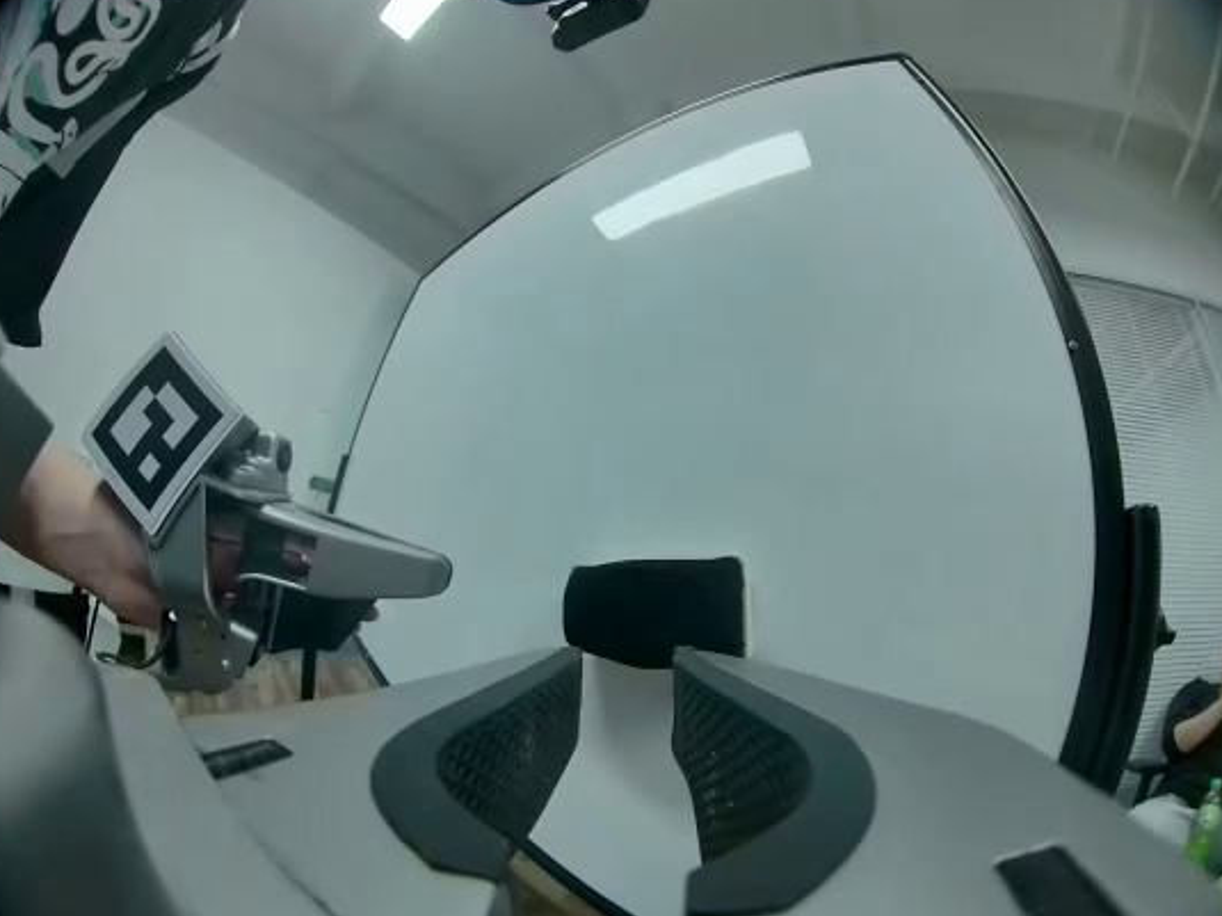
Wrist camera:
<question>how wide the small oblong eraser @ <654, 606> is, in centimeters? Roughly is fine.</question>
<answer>Probably around 5cm.</answer>
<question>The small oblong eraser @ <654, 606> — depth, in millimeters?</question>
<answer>162mm.</answer>
